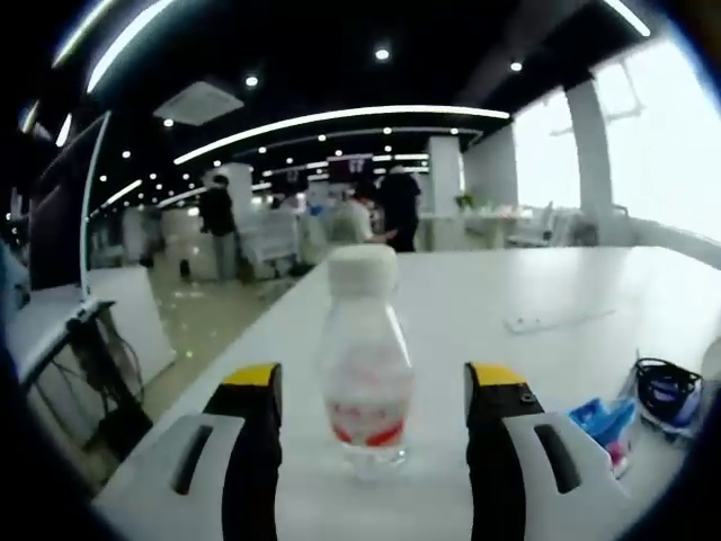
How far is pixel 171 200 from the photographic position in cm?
352.4

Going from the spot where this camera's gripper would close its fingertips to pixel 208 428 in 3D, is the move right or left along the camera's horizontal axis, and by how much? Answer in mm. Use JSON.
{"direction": "left", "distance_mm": 51}

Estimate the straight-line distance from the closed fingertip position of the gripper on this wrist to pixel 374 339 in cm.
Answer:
2.6

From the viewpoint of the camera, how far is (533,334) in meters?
0.296

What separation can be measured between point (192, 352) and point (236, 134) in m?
3.625

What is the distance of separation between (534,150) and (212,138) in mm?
5663

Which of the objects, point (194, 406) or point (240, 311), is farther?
point (240, 311)

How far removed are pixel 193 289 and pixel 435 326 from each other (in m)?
4.118

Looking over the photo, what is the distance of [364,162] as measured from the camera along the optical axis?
112.76 inches

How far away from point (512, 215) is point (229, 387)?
11.154ft

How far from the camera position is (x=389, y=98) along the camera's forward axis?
3338 mm

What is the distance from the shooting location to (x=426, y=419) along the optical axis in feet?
0.620

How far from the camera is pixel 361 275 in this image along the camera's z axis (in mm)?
100

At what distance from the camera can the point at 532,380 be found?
8.13 inches

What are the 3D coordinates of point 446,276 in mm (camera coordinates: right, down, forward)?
(201, 34, 605)

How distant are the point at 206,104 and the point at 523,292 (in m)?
3.336

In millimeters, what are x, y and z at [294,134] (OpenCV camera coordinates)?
(-1572, -2685, 4285)

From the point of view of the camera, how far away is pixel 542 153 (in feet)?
9.103

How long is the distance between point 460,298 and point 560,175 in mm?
3530

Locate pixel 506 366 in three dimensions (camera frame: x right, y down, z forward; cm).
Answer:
(17.0, 12.8, 24.3)

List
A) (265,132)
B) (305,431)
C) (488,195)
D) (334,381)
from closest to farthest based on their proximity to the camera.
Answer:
(334,381), (305,431), (265,132), (488,195)

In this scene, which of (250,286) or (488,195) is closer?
(250,286)

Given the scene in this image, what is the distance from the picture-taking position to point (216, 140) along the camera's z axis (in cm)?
328.2

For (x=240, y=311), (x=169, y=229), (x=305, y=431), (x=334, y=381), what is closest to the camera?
(x=334, y=381)

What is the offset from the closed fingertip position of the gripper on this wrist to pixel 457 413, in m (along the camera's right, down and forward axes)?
(0.089, 0.096, 0.066)

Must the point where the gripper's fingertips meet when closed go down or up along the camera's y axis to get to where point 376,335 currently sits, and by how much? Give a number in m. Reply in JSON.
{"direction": "up", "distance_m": 0.018}

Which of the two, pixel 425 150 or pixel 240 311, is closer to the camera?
pixel 240 311
